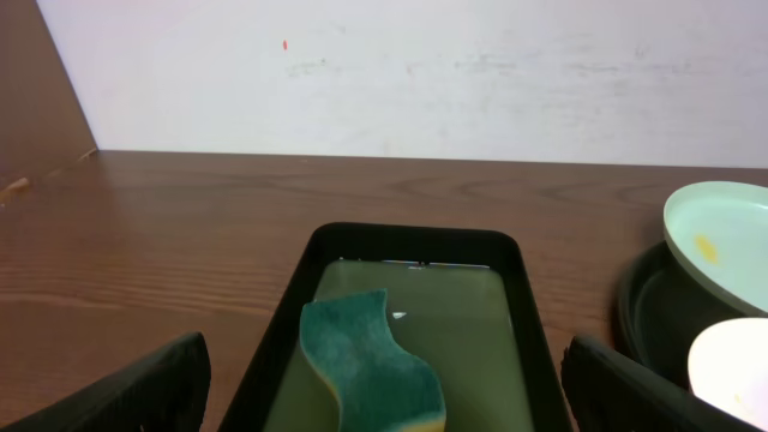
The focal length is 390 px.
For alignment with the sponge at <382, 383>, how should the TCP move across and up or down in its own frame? left 0.2 centimetres and down 12.6 centimetres
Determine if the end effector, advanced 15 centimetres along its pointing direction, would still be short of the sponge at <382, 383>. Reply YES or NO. NO
